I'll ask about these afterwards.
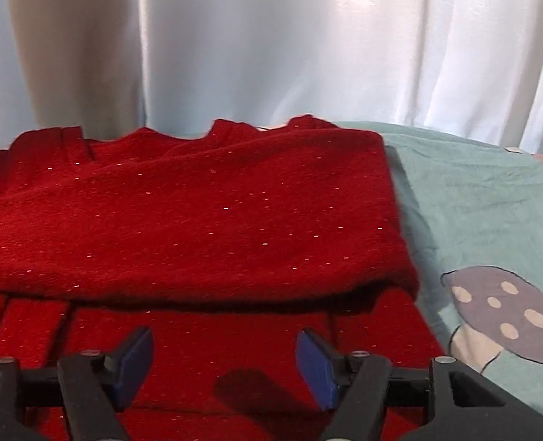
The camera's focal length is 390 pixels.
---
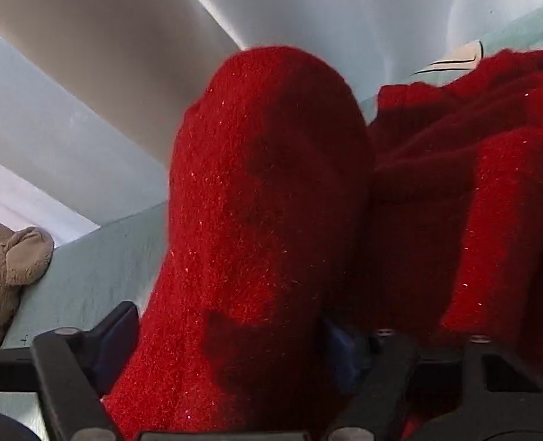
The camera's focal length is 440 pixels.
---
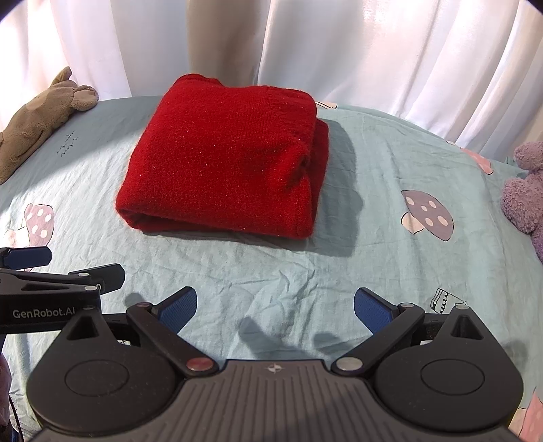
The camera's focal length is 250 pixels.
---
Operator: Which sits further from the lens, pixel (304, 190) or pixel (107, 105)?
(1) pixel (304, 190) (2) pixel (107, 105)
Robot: 2
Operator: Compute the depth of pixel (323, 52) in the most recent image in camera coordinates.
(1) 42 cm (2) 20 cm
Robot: 1
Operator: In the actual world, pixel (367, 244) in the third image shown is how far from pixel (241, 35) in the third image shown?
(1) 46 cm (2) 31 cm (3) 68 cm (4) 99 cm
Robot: 1
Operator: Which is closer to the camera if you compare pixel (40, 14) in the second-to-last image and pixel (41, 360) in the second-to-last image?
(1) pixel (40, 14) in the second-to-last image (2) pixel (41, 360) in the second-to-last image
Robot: 2
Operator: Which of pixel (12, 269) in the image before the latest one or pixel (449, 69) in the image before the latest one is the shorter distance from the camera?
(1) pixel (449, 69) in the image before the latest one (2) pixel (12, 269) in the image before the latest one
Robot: 1
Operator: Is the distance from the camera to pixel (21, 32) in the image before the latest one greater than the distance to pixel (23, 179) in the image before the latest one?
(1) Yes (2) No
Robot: 2
